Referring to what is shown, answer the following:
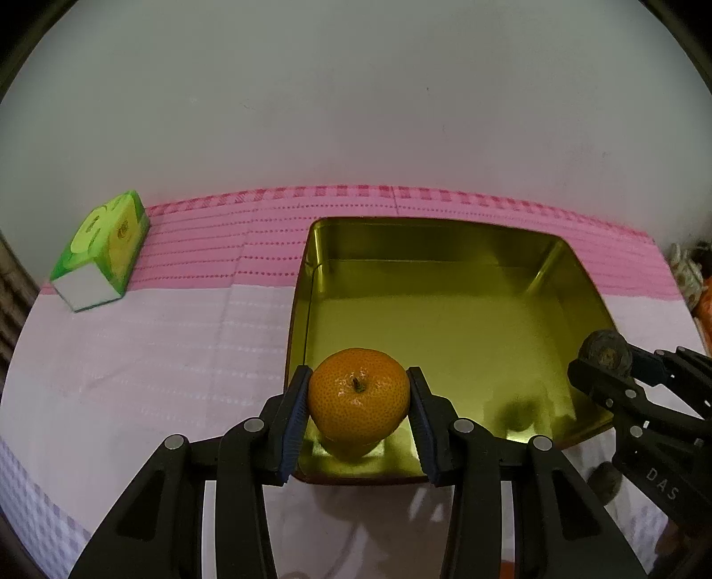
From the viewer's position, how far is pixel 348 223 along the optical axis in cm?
20.2

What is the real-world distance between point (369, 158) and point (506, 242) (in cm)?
18.0

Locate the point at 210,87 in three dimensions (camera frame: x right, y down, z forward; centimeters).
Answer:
(-16.3, -23.7, 20.2)

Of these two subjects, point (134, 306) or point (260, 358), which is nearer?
point (260, 358)

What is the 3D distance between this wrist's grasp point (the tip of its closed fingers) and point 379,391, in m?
0.04

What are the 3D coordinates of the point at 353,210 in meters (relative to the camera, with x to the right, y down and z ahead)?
(-0.004, -0.096, 0.284)

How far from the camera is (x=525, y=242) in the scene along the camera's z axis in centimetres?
21.1

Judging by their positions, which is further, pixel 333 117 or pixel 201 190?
pixel 201 190

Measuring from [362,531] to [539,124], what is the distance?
428 mm

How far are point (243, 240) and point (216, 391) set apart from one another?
155 mm

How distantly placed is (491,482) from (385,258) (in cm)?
20.0

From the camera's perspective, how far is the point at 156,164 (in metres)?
0.26

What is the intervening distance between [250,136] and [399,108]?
17.2 centimetres

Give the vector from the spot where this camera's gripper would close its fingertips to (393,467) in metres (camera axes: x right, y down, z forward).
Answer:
(0.022, 0.063, 0.007)

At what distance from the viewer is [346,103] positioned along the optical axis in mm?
237

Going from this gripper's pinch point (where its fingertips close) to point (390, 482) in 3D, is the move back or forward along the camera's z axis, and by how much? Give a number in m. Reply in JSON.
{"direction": "back", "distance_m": 0.030}

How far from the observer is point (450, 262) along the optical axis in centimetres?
23.7

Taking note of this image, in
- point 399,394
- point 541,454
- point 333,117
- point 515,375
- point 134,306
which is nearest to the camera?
point 541,454

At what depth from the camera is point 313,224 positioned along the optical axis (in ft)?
0.63

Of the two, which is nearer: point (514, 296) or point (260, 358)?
point (260, 358)

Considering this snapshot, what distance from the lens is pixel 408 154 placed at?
0.28 metres

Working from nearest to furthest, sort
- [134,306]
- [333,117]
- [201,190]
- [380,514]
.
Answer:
[380,514]
[134,306]
[333,117]
[201,190]

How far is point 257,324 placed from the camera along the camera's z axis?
0.20 m

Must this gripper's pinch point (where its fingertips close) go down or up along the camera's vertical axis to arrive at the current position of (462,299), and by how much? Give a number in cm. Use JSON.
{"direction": "up", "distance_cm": 3.6}

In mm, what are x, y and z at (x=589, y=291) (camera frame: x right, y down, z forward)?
(195, -8, 168)

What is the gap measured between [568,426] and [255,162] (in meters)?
0.41

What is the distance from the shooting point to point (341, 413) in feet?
0.29
